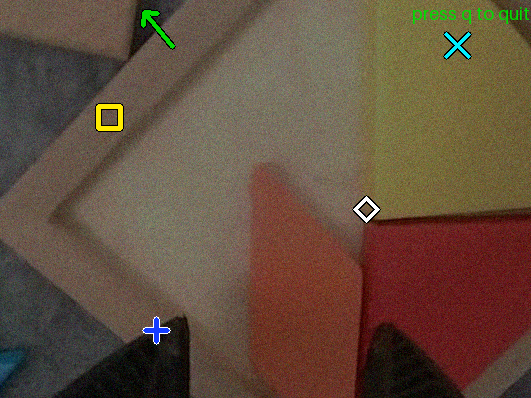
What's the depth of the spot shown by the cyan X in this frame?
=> I'd say 14cm.
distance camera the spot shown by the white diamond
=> Maybe 15cm.
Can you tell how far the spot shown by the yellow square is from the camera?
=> 13cm from the camera.
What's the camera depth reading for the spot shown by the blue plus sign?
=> Somewhere near 11cm.
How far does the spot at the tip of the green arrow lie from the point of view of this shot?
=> The spot at the tip of the green arrow sits about 13cm away.
